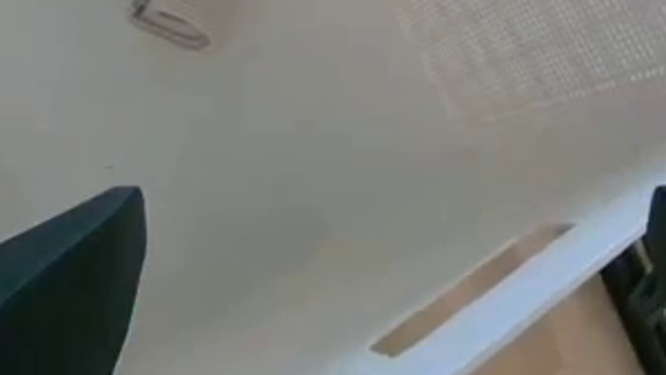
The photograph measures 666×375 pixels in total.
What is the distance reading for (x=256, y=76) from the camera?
0.405 meters

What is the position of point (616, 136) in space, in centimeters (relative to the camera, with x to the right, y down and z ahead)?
(12.8, -2.3, 32.3)

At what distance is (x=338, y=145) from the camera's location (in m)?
0.417

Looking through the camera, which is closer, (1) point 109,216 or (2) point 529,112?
(1) point 109,216

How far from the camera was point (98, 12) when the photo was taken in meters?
0.378

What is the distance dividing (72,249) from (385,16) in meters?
0.374

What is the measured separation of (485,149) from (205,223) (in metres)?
0.165

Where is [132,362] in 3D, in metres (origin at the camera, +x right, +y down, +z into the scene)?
(-0.098, 0.085, 0.367)

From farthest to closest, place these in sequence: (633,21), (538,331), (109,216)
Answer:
1. (538,331)
2. (633,21)
3. (109,216)

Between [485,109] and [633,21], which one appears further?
[485,109]

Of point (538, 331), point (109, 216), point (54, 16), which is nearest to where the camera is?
point (109, 216)

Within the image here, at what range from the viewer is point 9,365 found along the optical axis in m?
0.073

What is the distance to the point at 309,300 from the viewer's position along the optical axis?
39.3 centimetres

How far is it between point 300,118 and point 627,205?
21.1 cm

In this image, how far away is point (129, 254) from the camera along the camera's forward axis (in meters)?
0.102

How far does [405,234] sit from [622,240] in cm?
20.8

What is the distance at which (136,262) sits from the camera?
107 millimetres

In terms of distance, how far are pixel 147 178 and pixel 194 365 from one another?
96mm

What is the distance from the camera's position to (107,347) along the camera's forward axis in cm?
9.7

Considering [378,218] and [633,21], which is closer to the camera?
[633,21]

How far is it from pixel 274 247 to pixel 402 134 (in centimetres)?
10.3

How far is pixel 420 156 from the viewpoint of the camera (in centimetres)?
43.3

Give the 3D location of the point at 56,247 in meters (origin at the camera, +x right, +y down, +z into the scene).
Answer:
(-0.032, 0.007, 0.084)
